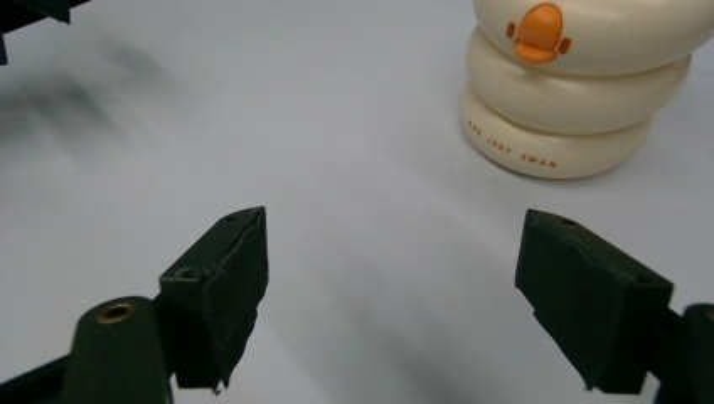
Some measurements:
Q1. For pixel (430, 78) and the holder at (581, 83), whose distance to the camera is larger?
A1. Pixel (430, 78) is farther.

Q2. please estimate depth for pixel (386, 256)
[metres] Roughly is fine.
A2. Its depth is about 0.19 m.

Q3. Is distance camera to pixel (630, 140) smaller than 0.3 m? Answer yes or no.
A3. Yes.

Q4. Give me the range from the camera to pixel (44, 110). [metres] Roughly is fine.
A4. Looks like 0.31 m.

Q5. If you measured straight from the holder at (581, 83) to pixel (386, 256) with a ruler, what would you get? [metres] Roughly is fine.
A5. Around 0.12 m, point to point.

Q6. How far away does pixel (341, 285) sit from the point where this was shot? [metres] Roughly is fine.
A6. Its depth is about 0.18 m.

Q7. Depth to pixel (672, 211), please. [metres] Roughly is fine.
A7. 0.18 m from the camera.

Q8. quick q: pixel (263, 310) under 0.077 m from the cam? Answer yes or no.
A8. No.

